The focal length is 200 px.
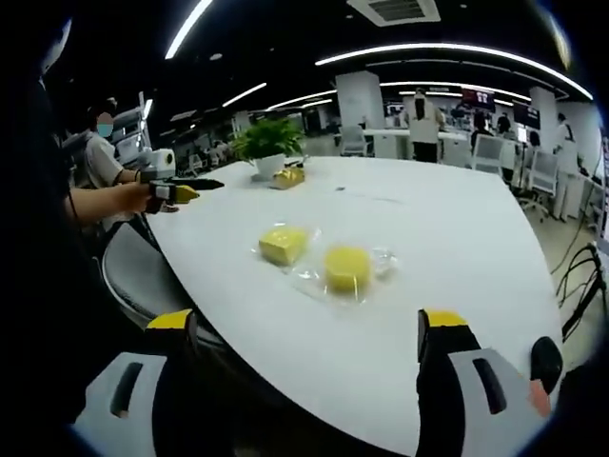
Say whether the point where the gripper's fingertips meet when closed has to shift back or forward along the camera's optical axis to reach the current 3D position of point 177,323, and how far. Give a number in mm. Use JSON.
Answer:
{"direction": "back", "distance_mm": 47}

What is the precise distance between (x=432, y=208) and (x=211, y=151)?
5.32m

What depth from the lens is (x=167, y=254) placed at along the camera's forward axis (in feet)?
1.68

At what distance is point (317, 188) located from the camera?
787 millimetres

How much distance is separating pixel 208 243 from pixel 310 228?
29.8 cm

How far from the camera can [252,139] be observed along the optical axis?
0.88 metres

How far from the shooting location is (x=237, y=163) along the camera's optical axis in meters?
2.02

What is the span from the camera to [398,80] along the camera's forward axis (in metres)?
4.33

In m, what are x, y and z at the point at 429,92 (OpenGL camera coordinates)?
(3.578, 3.864, -4.028)

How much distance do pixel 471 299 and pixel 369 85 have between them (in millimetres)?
5833

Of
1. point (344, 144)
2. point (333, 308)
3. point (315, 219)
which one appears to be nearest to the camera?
point (333, 308)

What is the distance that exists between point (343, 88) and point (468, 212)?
18.789 feet

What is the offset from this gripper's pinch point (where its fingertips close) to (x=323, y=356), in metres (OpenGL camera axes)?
(0.010, -0.109, -0.087)

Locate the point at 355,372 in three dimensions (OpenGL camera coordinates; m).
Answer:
(0.058, -0.173, -0.186)

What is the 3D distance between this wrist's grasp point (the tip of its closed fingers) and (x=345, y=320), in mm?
159

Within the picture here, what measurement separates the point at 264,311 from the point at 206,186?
28.7 cm

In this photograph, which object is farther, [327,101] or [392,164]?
[327,101]

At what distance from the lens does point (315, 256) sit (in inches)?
15.96

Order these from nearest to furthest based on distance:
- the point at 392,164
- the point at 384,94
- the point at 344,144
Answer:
the point at 392,164 < the point at 344,144 < the point at 384,94

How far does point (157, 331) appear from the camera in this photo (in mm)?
70

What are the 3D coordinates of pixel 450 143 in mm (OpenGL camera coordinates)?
(2058, 1181, -2135)

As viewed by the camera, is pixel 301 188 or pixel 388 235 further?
pixel 301 188

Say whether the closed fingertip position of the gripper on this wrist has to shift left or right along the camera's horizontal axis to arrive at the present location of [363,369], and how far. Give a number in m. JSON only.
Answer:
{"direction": "right", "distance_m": 0.056}

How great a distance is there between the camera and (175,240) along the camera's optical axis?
59.2 cm

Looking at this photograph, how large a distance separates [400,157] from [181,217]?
316.2 centimetres

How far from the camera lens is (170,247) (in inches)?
21.75

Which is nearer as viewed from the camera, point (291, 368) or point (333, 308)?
point (291, 368)
